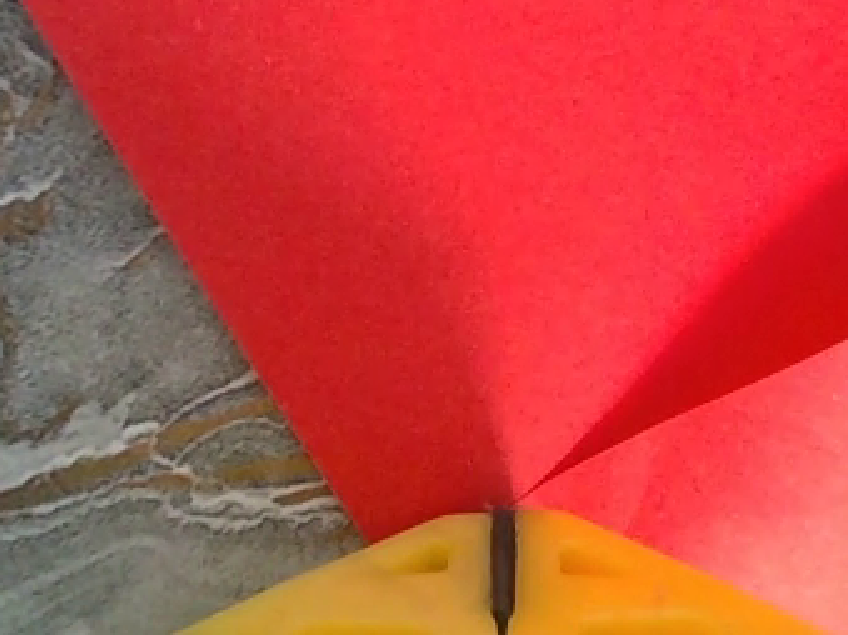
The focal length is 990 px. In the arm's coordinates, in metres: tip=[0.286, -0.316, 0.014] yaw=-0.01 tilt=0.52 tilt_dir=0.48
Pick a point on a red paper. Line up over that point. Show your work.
Red paper: pixel (576, 1)
Going straight down, the gripper lands at: (492, 562)
Gap right in the image ≈ 0.006 m
Gap up in the image ≈ 0.053 m
Image right, in the arm's axes = (cos(yaw), sin(yaw)) = (cos(-0.01), sin(-0.01)) = (1.000, -0.010)
Image up, in the arm's axes = (-sin(yaw), cos(yaw)) = (0.010, 1.000)
Move = gap right * image right + gap up * image up = 0.006 * (1.000, -0.010) + 0.053 * (0.010, 1.000) = (0.007, 0.053) m
Goal = tip + move = (0.286, -0.316) + (0.007, 0.053) = (0.293, -0.263) m
Distance to move = sqrt(0.007^2 + 0.053^2) = 0.053 m
Lined up before moving (within 0.02 m)? 0.053 >= 0.02, so no
